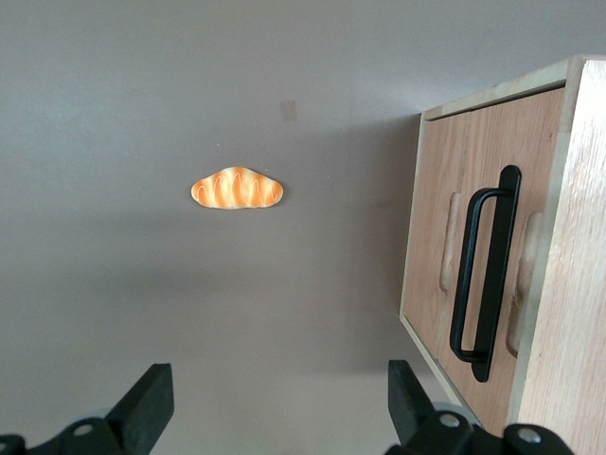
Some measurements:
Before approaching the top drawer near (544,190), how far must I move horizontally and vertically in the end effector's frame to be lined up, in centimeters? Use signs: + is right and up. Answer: (19.4, 6.5)
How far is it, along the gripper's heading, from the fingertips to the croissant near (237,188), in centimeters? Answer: 39.1
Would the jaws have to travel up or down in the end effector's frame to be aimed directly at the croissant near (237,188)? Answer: up
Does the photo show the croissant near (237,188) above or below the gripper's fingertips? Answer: above
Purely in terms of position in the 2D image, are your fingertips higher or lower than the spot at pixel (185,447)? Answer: higher
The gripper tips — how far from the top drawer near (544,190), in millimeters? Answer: 240
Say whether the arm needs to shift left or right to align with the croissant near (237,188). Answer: left
